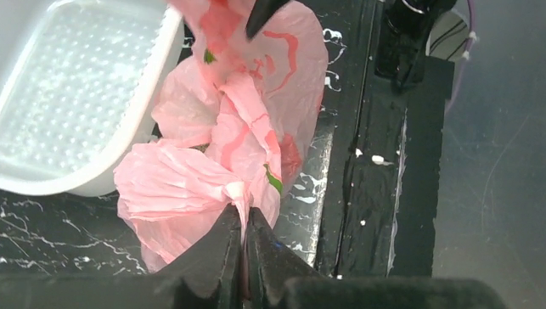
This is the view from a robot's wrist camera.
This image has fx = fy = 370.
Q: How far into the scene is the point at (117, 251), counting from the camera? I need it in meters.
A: 0.445 m
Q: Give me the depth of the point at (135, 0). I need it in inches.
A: 21.3 in
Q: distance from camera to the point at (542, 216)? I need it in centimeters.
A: 51.2 cm
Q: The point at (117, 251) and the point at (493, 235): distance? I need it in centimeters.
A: 49.0 cm
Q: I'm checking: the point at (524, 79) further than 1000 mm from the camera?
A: no
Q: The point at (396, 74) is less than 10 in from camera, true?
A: no
